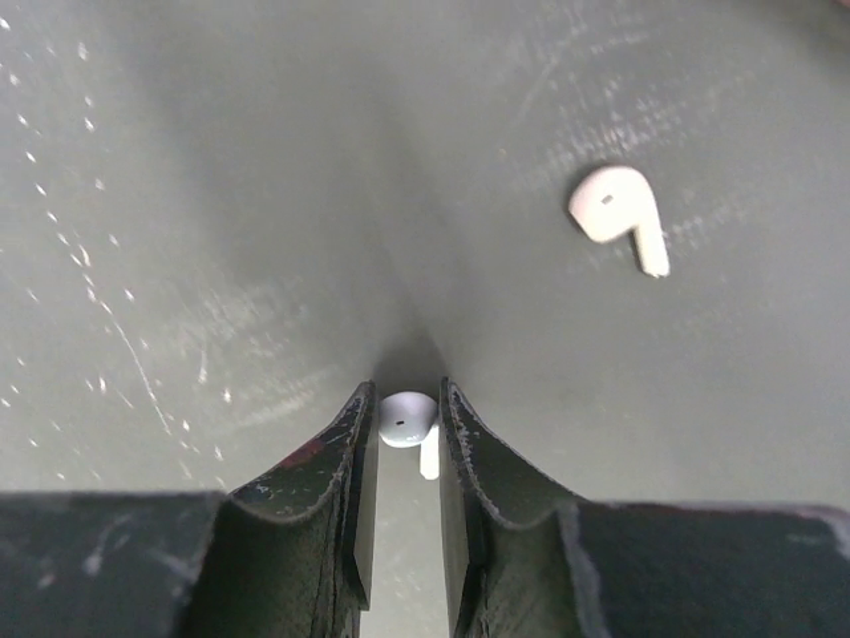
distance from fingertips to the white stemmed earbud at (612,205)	7 cm
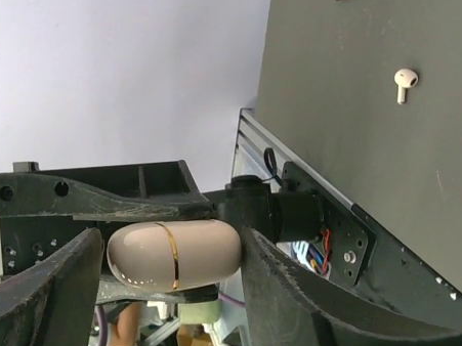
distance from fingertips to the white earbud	31 cm
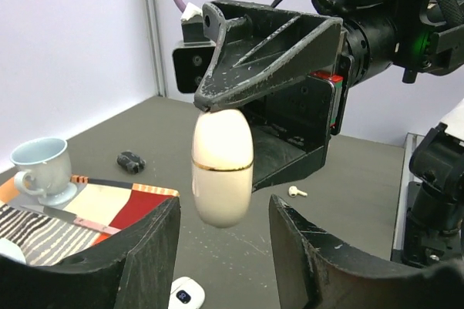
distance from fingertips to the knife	43 cm
